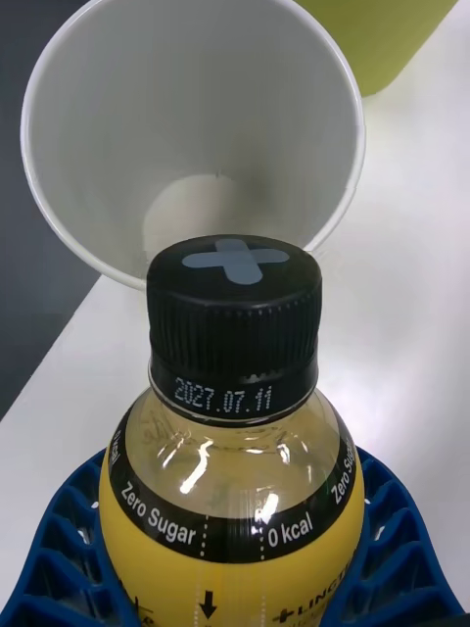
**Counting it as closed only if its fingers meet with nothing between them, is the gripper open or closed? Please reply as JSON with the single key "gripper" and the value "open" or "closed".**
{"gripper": "open"}

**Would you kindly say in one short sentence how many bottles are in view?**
There is one bottle in view.

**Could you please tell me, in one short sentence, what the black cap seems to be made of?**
The black cap seems to be made of plastic.

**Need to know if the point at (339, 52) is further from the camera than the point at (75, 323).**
no

